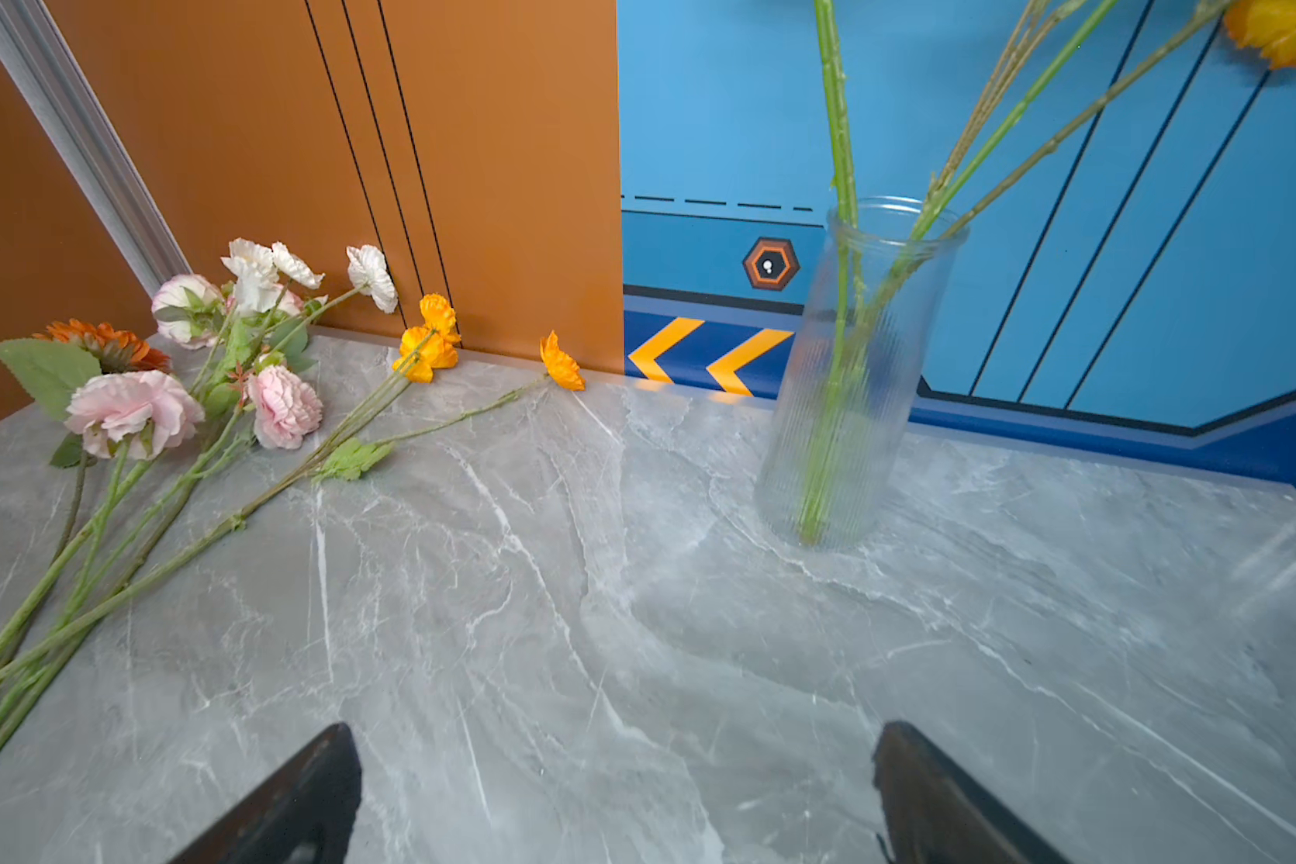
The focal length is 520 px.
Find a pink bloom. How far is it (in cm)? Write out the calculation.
Location: (125, 402)
Opposite edges: (134, 371), (134, 457)
Size in the image = 457 - 371 = 86 px
True size ≈ 6.6 cm
Distance = focal length · true size / size in the image = 520 · 6.6 / 86 = 39.9 cm
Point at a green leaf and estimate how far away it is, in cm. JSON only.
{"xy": [352, 457], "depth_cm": 44.1}
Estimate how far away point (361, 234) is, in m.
0.569
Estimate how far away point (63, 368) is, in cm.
48.1
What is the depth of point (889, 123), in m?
0.371
